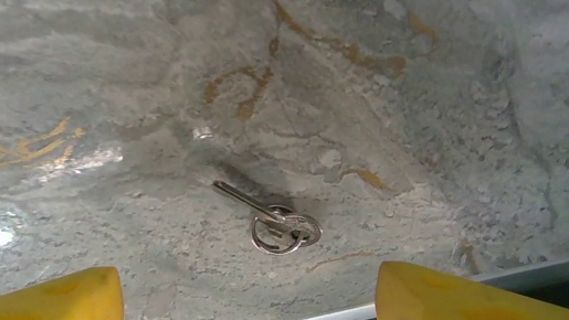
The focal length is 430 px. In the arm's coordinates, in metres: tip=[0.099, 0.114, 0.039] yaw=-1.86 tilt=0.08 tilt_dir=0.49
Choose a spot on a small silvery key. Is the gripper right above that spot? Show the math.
Small silvery key: pixel (266, 217)
Spot straight below the gripper: (254, 213)
Gap right in the image: about 0.003 m
Gap up in the image: about -0.002 m
Image right, in the arm's axes = (cos(yaw), sin(yaw)) = (cos(-1.86), sin(-1.86)) = (-0.285, -0.958)
Image up, in the arm's axes = (-sin(yaw), cos(yaw)) = (0.958, -0.285)
Move = gap right * image right + gap up * image up = 0.003 * (-0.285, -0.958) + (-0.002) * (0.958, -0.285) = (-0.003, -0.002) m
New position = tip + move = (0.099, 0.114) + (-0.003, -0.002) = (0.096, 0.112) m
Distance to move = sqrt((-0.003)^2 + (-0.002)^2) = 0.004 m
Lined up (within 0.02 m)? 0.004 < 0.02, so yes
